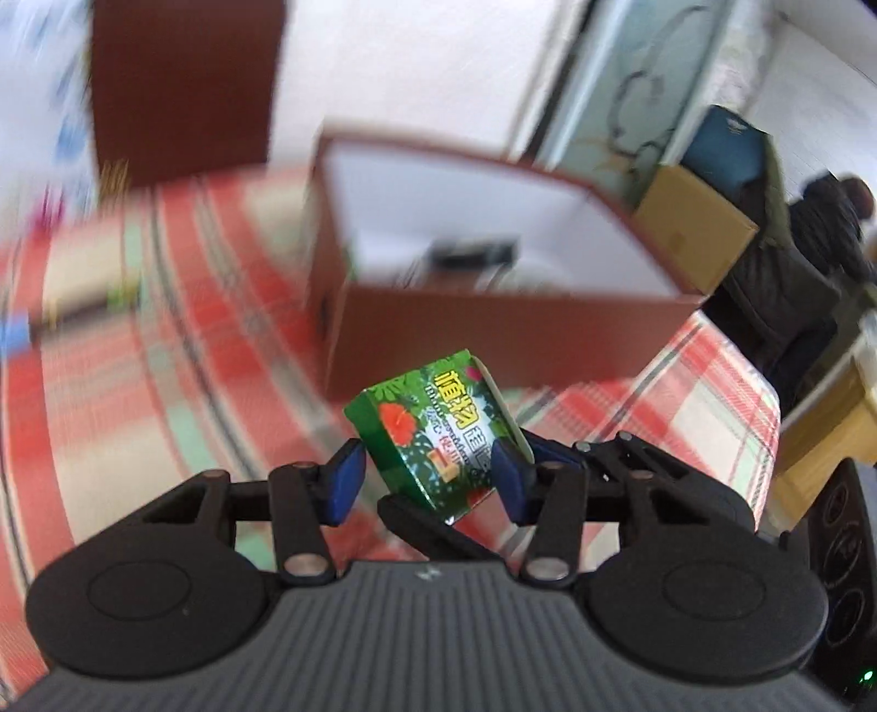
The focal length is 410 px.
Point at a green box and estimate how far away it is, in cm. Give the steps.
Position in the image: (427, 426)
Endpoints: (380, 472), (502, 401)
Size in pixels = sqrt((502 - 380)^2 + (472 - 401)^2) = 141 px
Physical size: about 5.4 cm
Distance = focal length * physical size / size in pixels = 410 * 5.4 / 141 = 15.7 cm
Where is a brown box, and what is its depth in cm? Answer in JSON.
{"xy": [379, 196], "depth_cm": 32.0}
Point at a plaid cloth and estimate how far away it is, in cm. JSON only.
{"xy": [129, 404], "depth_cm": 19.2}
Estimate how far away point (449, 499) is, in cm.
14.0
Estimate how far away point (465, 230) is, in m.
0.382
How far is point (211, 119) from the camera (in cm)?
33.0
